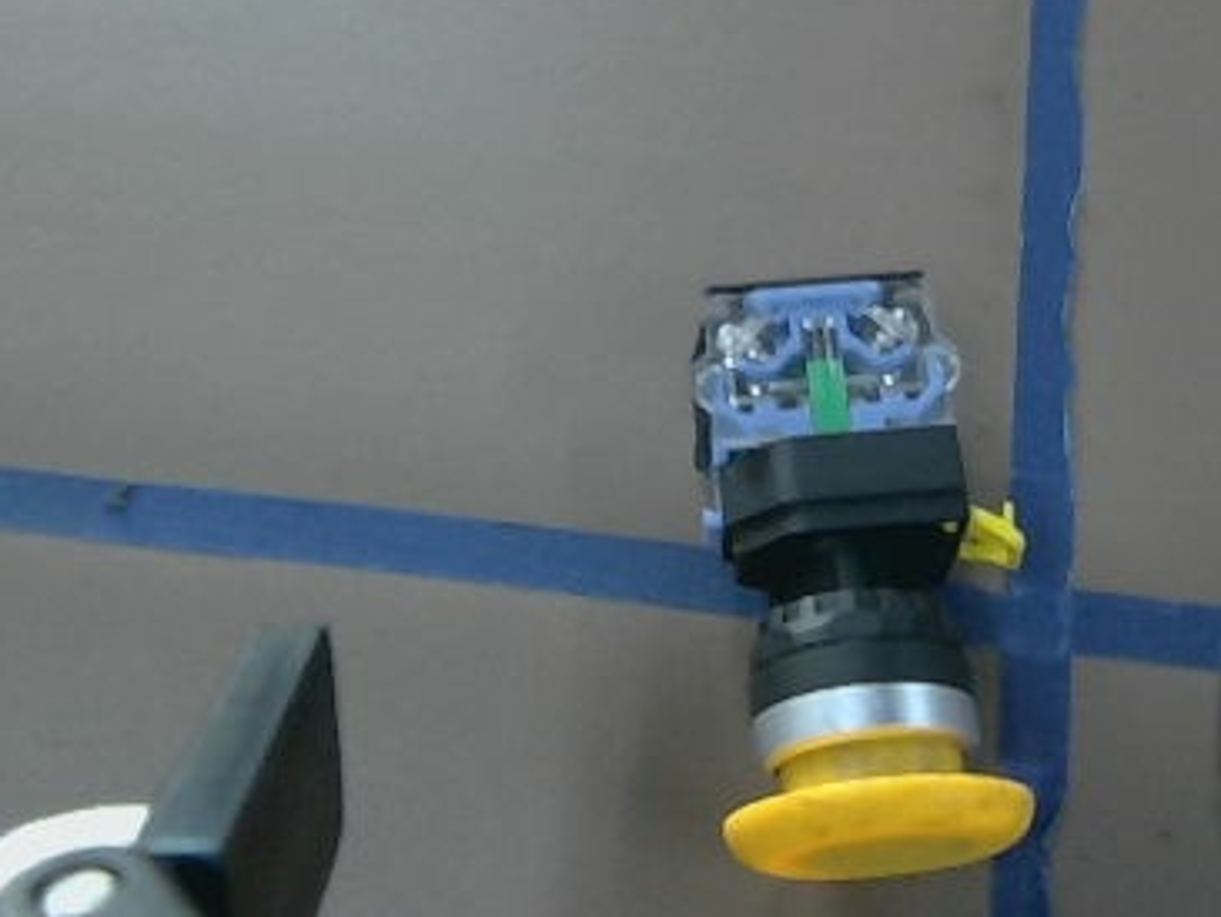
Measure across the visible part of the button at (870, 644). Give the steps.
True size ≈ 8.0 cm
Edge pixels: (844, 280), (887, 878)
Apparent size = √((887 − 844)² + (878 − 280)²) = 600 px
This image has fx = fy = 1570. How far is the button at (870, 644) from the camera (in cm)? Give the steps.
Depth = focal length × true size / apparent size = 1570 × 8.0 / 600 = 20.9 cm
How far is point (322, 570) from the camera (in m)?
0.235
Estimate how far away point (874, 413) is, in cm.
21.5
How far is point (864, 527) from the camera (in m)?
0.207
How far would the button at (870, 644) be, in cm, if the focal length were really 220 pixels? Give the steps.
Depth = focal length × true size / apparent size = 220 × 8.0 / 600 = 2.9 cm
